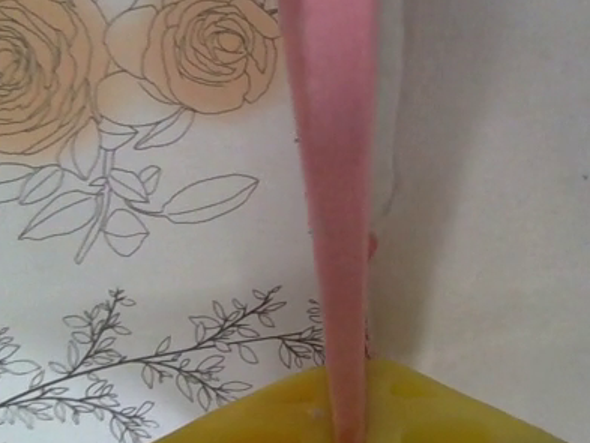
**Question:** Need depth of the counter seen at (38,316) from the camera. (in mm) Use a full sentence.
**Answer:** Measured from the camera, the counter seen at (38,316) is 129 mm away.

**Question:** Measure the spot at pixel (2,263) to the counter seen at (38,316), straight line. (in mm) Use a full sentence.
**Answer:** The distance separating the spot at pixel (2,263) and the counter seen at (38,316) is roughly 13 mm.

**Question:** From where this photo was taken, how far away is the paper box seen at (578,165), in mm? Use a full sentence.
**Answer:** In camera coordinates, the paper box seen at (578,165) has a depth of 112 mm.

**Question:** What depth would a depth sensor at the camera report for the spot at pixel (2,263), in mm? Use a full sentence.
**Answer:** In camera coordinates, the spot at pixel (2,263) has a depth of 127 mm.

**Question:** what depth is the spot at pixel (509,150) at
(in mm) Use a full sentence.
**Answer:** Looking through the camera, the spot at pixel (509,150) is about 113 mm away.

